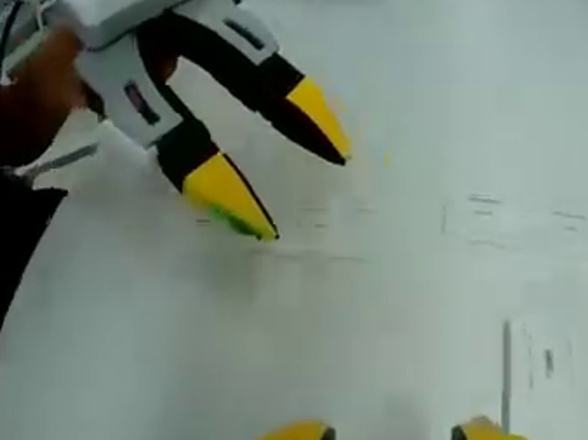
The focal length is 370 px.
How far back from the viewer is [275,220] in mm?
219

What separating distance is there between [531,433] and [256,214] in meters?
0.161

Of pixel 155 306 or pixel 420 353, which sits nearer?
pixel 420 353

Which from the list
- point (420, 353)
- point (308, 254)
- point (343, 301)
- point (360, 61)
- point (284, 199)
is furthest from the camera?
point (360, 61)

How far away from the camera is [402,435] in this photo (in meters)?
0.135

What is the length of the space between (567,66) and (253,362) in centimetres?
42.4

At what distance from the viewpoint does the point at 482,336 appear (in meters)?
0.154

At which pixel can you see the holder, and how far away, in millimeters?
[541,360], 139 millimeters

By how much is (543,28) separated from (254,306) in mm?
503

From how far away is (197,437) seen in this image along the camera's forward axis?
0.491 feet

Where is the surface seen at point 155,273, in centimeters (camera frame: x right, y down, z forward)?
(-8.5, 3.0, 21.1)

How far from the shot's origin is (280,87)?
0.182 meters

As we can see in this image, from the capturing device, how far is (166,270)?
0.694ft

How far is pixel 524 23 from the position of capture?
0.377 metres

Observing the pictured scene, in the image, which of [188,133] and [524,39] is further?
[524,39]

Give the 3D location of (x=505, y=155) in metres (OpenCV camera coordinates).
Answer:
(0.146, -0.049, 0.225)

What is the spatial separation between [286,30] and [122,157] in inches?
9.30

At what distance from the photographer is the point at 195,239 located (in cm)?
22.1
